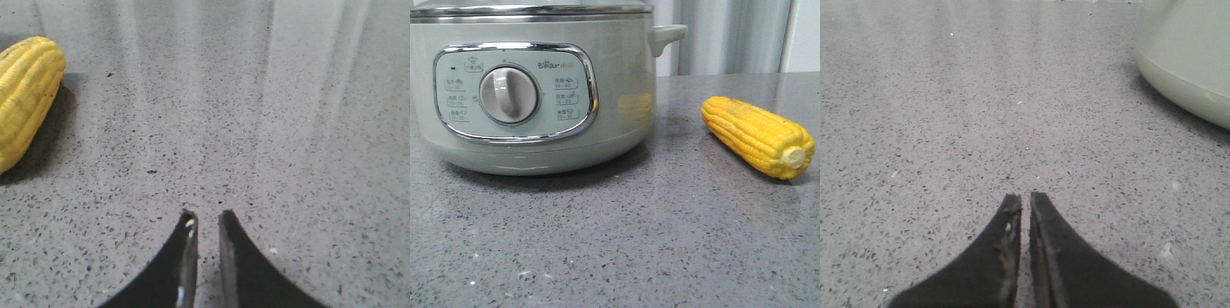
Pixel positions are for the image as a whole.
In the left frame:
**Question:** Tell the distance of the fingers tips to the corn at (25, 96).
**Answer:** 15.5 centimeters

